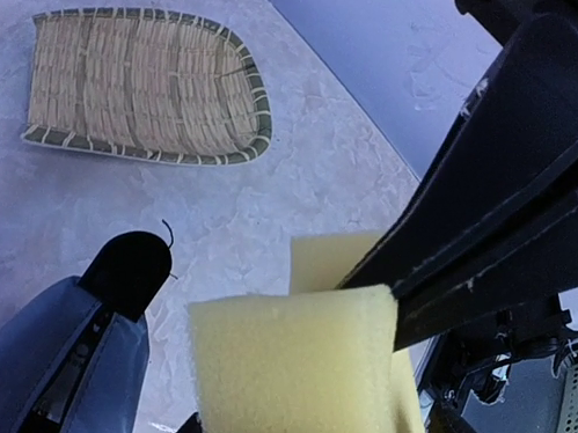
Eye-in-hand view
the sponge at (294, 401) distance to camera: 5.8 cm.
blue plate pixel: Blue plate not visible.
